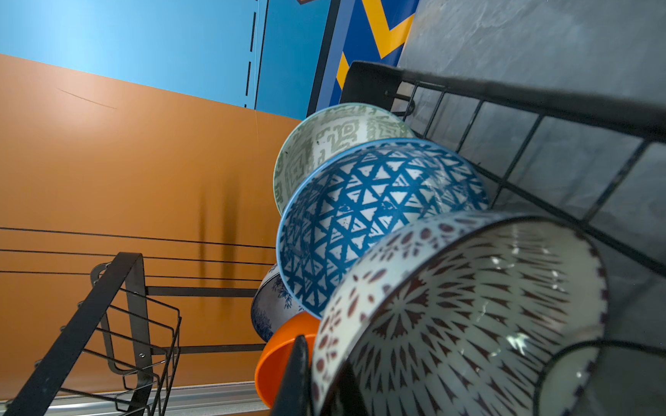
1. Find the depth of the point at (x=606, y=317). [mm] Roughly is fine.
Seen from the camera, the point at (x=606, y=317) lies at a depth of 103 millimetres.
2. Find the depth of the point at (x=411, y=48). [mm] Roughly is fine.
Seen from the camera, the point at (x=411, y=48) lies at a depth of 258 millimetres.
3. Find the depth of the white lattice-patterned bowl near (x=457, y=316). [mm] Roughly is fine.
Seen from the camera, the white lattice-patterned bowl near (x=457, y=316) lies at a depth of 130 millimetres.
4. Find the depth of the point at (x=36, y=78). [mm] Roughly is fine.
Seen from the camera, the point at (x=36, y=78) lies at a depth of 242 millimetres.
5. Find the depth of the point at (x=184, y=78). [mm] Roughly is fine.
Seen from the camera, the point at (x=184, y=78) lies at a depth of 274 millimetres.
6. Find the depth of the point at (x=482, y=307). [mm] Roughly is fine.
Seen from the camera, the point at (x=482, y=307) lies at a depth of 126 millimetres.
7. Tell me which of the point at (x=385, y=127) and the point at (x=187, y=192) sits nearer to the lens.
Comparing how far the point at (x=385, y=127) and the point at (x=187, y=192) are from the camera, the nearer is the point at (x=385, y=127).
